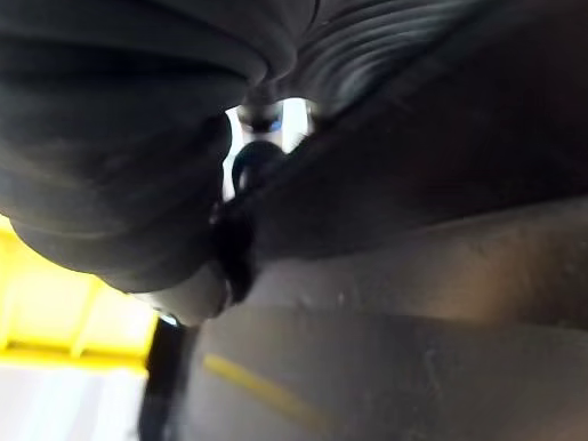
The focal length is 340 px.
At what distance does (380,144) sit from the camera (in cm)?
6.7

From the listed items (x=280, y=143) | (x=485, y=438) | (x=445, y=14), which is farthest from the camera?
(x=280, y=143)

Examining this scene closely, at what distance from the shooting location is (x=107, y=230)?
63 mm

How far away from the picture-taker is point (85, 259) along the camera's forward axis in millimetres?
67

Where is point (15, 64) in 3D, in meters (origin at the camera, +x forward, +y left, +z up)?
(0.039, 0.032, 0.018)

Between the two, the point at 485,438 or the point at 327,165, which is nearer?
the point at 485,438

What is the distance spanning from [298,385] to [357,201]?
0.142ft

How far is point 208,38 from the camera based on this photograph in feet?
0.155

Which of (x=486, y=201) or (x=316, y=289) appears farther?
(x=316, y=289)

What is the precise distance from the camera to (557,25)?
4.9cm

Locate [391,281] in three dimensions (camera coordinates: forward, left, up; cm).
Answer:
(6.3, -1.7, -1.1)

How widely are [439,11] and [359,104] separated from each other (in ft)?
0.077

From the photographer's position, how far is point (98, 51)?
42 millimetres

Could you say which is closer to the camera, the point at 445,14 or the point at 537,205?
the point at 537,205

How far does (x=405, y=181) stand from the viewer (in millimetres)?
63

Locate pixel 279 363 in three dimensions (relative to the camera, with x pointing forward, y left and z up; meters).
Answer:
(0.083, 0.004, -0.035)

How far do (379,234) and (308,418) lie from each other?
0.044 m

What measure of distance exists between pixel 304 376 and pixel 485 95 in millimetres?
63

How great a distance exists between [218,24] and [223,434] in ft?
0.346

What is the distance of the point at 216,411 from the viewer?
10.0cm

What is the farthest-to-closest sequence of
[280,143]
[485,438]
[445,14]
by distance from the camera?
[280,143] → [445,14] → [485,438]

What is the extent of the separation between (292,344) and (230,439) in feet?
0.147

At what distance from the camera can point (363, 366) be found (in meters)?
0.066
